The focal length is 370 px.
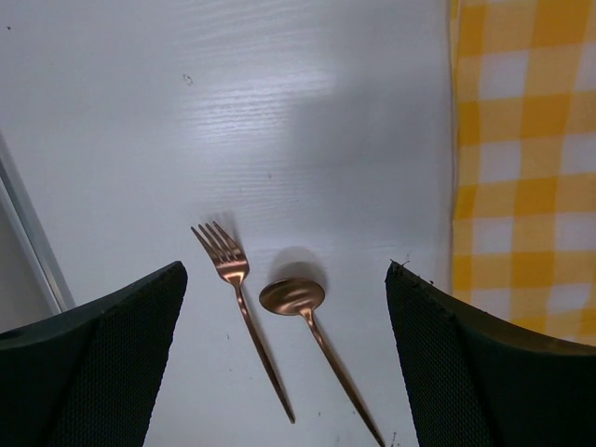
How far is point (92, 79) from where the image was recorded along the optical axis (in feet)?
0.809

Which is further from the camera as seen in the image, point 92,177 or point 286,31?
point 92,177

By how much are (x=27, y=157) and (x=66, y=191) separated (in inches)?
1.45

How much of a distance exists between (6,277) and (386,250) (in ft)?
1.082

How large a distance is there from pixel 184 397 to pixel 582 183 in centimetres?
36.9

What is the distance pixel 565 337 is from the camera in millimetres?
268

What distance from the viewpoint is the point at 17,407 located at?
6.2 cm

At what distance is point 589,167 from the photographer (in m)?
0.224

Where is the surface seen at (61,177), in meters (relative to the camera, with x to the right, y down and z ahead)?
(-0.181, -0.038, 0.278)

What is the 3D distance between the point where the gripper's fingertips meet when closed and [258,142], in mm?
125

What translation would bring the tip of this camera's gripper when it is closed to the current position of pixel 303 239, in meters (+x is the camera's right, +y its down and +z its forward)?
(0.010, -0.007, 0.122)

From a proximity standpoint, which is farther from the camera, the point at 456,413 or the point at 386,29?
the point at 386,29

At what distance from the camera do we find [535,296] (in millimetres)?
255

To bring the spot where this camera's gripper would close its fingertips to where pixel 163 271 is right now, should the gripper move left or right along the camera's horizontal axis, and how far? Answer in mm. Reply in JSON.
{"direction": "left", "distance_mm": 42}

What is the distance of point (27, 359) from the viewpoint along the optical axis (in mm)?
64

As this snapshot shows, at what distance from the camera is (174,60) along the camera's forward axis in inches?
9.25

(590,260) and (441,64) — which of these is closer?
(441,64)

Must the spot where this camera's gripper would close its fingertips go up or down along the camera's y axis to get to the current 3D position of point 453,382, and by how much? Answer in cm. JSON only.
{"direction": "down", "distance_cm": 2.0}

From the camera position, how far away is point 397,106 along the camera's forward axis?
228mm

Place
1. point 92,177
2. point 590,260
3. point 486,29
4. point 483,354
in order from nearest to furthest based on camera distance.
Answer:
point 483,354 → point 486,29 → point 590,260 → point 92,177

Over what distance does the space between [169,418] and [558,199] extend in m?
0.389

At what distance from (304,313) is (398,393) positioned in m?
0.116

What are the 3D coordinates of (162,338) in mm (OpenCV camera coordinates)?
(-47, 38, 125)

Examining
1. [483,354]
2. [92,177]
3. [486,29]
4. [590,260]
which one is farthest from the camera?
[92,177]

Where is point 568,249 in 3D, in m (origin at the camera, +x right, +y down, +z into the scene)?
(0.181, 0.015, 0.242)

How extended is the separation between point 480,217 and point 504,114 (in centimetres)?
6.6

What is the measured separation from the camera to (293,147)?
246 millimetres
